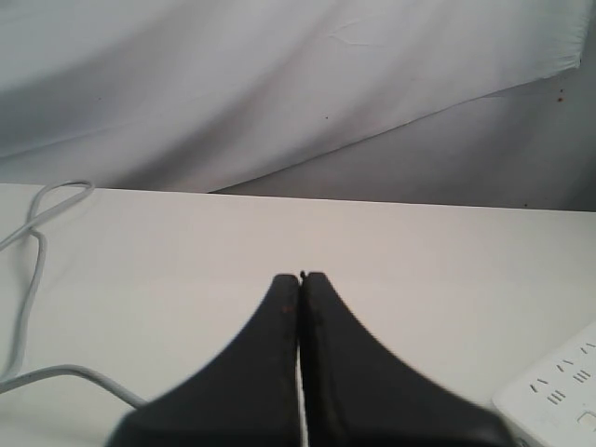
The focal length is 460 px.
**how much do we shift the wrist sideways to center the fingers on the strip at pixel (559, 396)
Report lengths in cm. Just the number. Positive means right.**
20.0

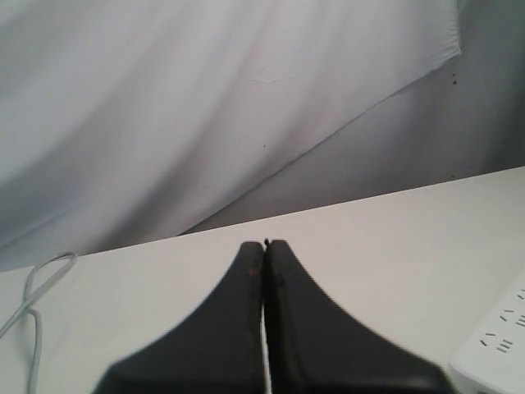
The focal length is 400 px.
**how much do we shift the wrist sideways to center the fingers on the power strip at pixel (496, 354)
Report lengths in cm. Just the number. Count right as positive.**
19.7

